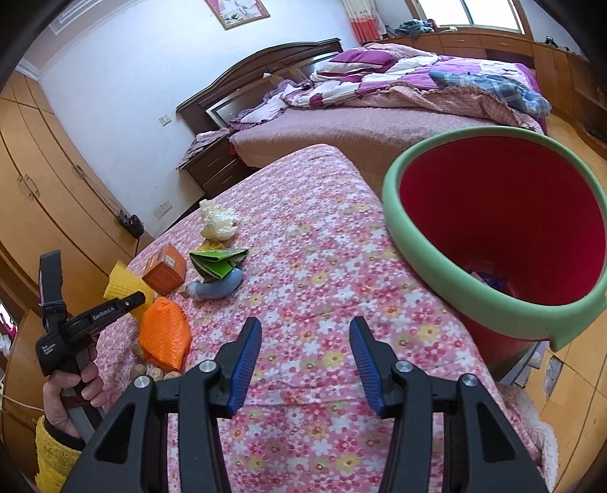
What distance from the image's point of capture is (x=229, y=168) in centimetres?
171.5

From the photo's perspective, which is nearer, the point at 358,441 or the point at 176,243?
the point at 358,441

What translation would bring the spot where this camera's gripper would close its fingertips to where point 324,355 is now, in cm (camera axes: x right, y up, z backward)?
(1.2, -2.3, -1.3)

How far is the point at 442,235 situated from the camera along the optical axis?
288mm

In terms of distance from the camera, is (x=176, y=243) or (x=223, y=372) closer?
(x=223, y=372)

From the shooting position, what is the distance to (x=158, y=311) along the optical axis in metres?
0.211

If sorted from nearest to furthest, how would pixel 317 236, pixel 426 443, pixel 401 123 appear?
1. pixel 426 443
2. pixel 317 236
3. pixel 401 123

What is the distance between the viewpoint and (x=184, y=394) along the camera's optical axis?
0.198 feet

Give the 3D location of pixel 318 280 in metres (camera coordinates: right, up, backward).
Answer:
(0.011, -0.014, -0.184)

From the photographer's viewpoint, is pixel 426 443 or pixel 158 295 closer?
pixel 426 443

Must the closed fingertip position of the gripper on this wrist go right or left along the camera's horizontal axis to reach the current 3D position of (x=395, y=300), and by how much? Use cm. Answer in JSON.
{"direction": "right", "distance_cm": 5.7}

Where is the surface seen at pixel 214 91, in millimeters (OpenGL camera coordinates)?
(-816, 1559, -1570)

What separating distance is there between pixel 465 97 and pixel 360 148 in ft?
1.298

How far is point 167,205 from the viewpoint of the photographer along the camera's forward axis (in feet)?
6.024

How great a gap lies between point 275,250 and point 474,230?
0.946 ft

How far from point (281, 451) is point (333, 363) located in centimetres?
6.8

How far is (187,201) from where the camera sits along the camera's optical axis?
1938mm

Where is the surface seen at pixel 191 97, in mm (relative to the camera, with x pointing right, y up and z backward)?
(-1002, 1477, -1496)

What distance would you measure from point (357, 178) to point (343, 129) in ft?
1.956

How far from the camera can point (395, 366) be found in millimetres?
76

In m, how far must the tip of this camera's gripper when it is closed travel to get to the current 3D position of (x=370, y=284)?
0.057

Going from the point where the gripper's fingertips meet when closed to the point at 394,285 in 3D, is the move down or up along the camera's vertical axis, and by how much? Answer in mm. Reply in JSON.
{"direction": "up", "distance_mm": 22}

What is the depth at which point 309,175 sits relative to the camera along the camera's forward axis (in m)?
0.314

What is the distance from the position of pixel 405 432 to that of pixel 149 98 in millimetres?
2375

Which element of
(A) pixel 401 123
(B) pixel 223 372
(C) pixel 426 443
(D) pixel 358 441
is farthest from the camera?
(A) pixel 401 123

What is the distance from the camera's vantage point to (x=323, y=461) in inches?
3.78

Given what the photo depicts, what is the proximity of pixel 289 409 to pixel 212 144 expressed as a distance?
74.82 inches
